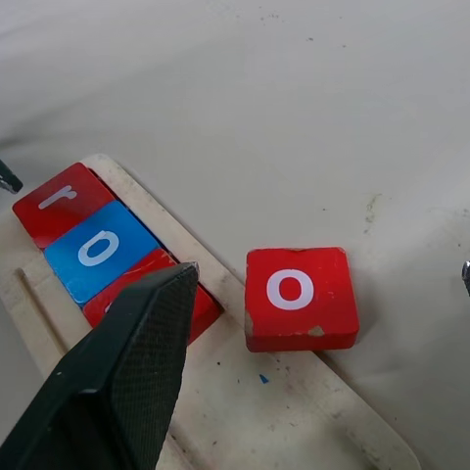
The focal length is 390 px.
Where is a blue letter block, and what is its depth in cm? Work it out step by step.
Location: (107, 244)
Edges: (61, 279), (137, 220)
Size in the image = sqrt((137 - 61)^2 + (279 - 220)^2) = 96 px
True size ≈ 3.1 cm
Depth = focal length * true size / size in the image = 390 * 3.1 / 96 = 12.6 cm
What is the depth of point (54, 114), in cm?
19.0
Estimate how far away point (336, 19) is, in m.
0.207
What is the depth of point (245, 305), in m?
0.107
